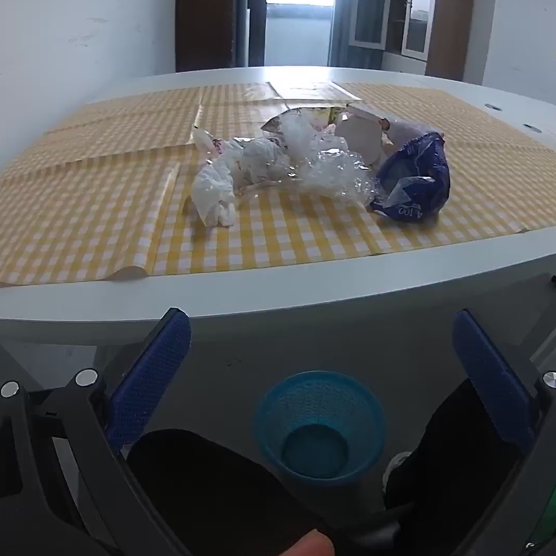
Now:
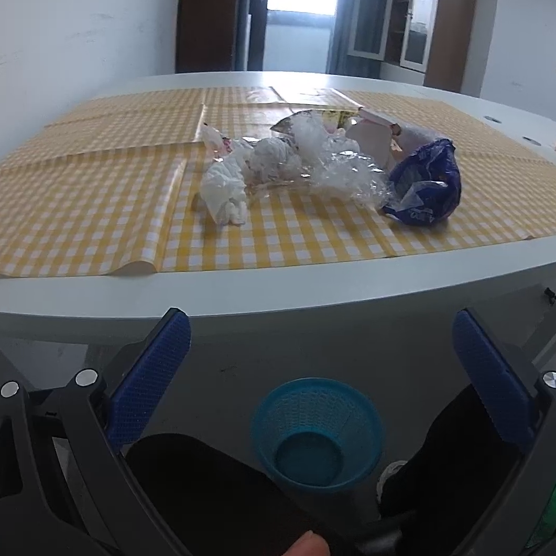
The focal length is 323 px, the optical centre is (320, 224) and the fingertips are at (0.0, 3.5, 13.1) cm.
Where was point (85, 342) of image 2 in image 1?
[91, 343]
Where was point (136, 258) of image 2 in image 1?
[129, 263]
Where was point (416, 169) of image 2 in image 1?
[405, 164]
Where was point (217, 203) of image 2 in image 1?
[206, 206]
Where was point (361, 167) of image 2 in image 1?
[347, 165]
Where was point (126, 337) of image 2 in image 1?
[125, 338]
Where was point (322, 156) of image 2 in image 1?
[309, 155]
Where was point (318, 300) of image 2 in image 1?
[306, 299]
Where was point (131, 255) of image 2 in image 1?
[124, 261]
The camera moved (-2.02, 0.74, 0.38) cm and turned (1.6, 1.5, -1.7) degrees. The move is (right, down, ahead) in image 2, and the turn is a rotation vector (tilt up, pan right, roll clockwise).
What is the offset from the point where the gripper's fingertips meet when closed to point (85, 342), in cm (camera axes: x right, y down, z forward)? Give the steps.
Same point in image 1: (91, 343)
Lens distortion: too large to triangulate
Estimated depth ≈ 18.0 cm
Right of the camera ≈ -17.4 cm
Down from the camera ≈ 8.7 cm
Offset = (right, down, depth) − fingertips = (-17.4, 8.7, 18.0) − (0.0, 3.5, 13.1) = (-17.4, 5.2, 4.9) cm
Between the fingers? no
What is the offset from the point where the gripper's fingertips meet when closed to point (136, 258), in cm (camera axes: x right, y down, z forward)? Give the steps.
Same point in image 1: (129, 263)
Lens distortion: too large to triangulate
Estimated depth ≈ 21.5 cm
Right of the camera ≈ -13.9 cm
Down from the camera ≈ 2.6 cm
Offset = (right, down, depth) − fingertips = (-13.9, 2.6, 21.5) − (0.0, 3.5, 13.1) = (-13.9, -0.9, 8.4) cm
Between the fingers? no
